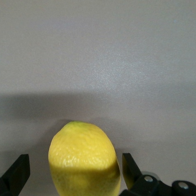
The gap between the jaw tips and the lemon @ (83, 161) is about 4 centimeters.
